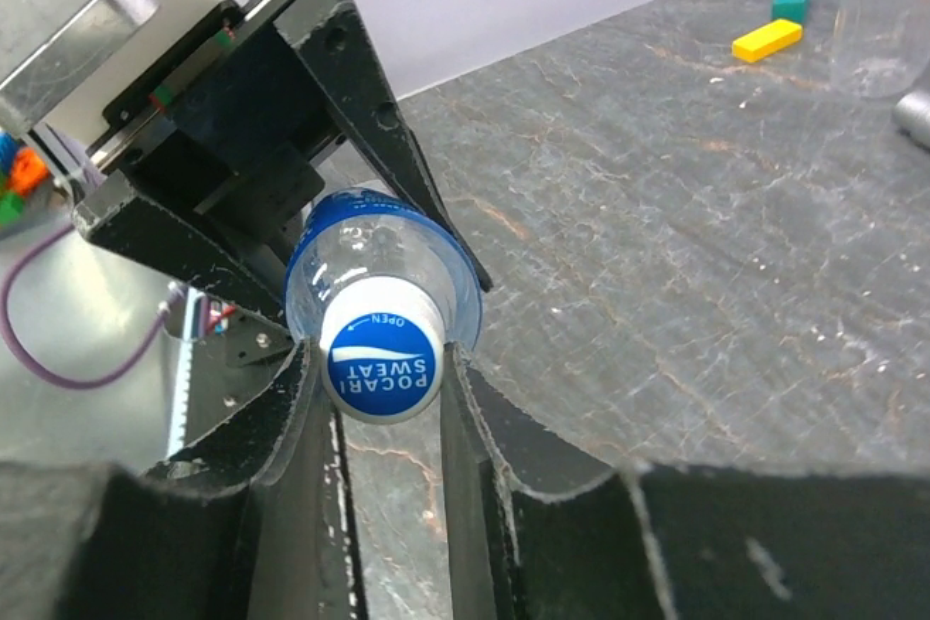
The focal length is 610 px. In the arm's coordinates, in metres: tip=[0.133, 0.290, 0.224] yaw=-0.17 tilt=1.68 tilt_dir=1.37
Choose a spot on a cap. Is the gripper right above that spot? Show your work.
Cap: at (381, 323)
Where the gripper would land: (386, 350)
Offset right in the image ≈ 0.003 m
Offset up in the image ≈ -0.005 m (as if seen from straight overhead; perspective puts the point's pixel above the landing spot)
Image right, in the arm's axes = (cos(yaw), sin(yaw)) = (cos(-0.17), sin(-0.17)) = (0.986, -0.169)
Image up, in the arm's axes = (-sin(yaw), cos(yaw)) = (0.169, 0.986)
Move = offset right · image right + offset up · image up = 0.003 · (0.986, -0.169) + (-0.005) · (0.169, 0.986) = (0.002, -0.005) m
Goal = tip + move = (0.133, 0.290) + (0.002, -0.005) = (0.135, 0.285) m
Distance to move = √(0.002² + (-0.005)²) = 0.005 m
Lined up (within 0.02 m)? 0.005 < 0.02, so yes
